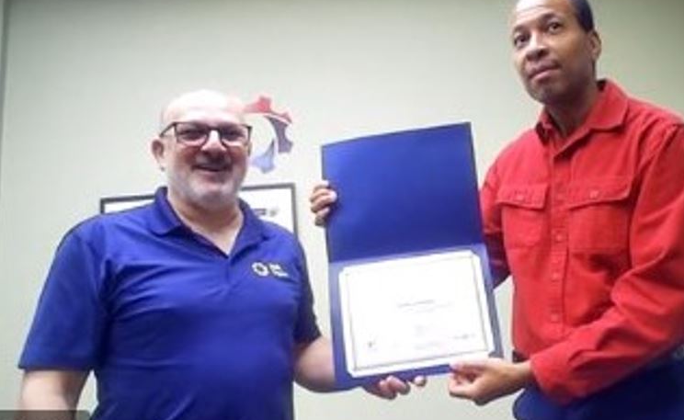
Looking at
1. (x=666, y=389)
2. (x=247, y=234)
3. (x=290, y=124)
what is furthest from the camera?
(x=290, y=124)

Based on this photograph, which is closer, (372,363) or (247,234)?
(372,363)

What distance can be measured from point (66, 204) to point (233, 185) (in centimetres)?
128

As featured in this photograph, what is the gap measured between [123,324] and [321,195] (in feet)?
1.23

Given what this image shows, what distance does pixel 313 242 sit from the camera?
225 centimetres

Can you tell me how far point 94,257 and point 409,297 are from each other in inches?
20.0

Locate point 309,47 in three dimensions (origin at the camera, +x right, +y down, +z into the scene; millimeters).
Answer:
(-113, -565, 2391)

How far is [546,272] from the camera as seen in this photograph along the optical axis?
1053 mm

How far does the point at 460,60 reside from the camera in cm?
237

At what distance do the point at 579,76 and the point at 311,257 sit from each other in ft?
4.25

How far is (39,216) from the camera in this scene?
229 centimetres

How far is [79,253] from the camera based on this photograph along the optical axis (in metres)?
1.11

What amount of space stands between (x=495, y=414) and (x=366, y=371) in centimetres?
125

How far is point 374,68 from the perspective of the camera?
7.78 feet

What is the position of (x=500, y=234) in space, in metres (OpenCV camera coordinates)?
(0.28, 0.04, 1.19)

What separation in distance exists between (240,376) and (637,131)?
72 centimetres

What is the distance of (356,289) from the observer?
42.5 inches

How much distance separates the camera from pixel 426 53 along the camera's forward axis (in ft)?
7.81

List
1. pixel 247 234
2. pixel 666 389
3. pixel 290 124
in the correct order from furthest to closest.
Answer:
pixel 290 124 → pixel 247 234 → pixel 666 389

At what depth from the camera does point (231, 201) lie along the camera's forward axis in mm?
1242

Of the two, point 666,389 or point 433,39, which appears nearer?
point 666,389

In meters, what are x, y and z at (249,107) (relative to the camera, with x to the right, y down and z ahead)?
(-0.31, -0.35, 2.33)
